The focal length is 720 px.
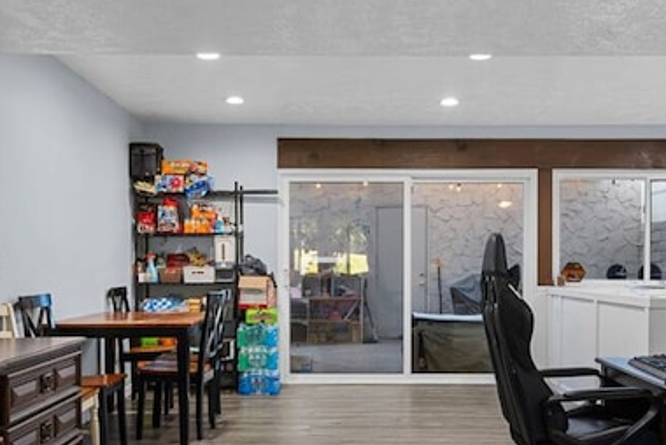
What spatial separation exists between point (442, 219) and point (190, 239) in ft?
8.26

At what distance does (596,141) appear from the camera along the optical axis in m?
7.14

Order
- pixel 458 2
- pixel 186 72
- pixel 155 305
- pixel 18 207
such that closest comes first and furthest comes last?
pixel 458 2
pixel 18 207
pixel 186 72
pixel 155 305

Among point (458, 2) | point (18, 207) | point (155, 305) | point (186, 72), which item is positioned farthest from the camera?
point (155, 305)

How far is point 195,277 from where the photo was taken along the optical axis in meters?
6.80

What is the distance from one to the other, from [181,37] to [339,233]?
398 centimetres

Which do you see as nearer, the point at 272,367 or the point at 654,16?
the point at 654,16

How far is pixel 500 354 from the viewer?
113 inches

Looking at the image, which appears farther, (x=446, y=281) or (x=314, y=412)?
(x=446, y=281)

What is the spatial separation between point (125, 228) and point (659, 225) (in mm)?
5218

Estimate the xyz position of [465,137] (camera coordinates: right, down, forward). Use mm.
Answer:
(1313, -836, 7166)

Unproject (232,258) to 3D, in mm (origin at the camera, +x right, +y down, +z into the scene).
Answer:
(-971, 351, 6926)

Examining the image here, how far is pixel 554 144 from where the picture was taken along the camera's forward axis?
7.15 m

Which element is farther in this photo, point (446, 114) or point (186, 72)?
point (446, 114)

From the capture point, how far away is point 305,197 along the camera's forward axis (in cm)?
725

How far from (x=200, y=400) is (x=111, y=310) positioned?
63.3 inches

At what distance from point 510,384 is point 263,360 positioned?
398 centimetres

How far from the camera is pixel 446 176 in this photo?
7.18 m

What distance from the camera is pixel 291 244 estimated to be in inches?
284

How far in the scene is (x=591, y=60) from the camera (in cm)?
489

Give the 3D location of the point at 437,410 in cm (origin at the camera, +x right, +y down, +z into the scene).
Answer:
(85, 154, 577)

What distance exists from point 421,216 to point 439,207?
20 cm

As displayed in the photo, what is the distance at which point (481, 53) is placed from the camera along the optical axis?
3621mm
